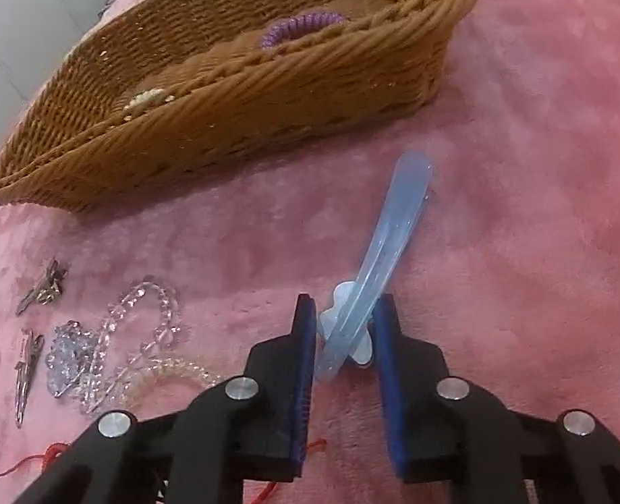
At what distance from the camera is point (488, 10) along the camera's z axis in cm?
19.5

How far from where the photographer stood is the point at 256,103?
5.90 inches

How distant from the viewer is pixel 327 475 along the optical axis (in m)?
0.111

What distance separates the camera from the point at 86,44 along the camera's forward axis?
0.284m

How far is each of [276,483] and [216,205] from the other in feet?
0.407

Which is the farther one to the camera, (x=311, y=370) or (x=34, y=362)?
(x=34, y=362)

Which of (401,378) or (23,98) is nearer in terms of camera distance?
(401,378)

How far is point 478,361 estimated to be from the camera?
0.110 meters

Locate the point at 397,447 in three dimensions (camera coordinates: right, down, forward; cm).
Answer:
(1.6, 3.7, 7.1)

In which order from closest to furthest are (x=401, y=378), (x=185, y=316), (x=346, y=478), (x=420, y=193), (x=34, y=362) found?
(x=401, y=378), (x=346, y=478), (x=420, y=193), (x=185, y=316), (x=34, y=362)

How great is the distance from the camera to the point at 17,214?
299mm

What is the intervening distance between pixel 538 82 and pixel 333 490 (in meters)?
0.178

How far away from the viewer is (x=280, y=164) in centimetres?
18.7

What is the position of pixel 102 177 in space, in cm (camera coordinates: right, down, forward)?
(-10.8, -3.6, 19.5)

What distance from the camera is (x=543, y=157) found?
5.28 inches

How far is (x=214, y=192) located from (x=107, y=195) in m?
0.077

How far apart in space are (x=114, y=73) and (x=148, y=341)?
0.250 meters

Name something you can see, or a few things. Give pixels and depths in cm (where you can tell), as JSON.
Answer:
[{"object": "purple coil tie", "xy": [301, 28]}, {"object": "pale blue hair clip", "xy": [389, 217], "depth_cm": 13.9}, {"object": "wicker basket", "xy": [247, 109]}]
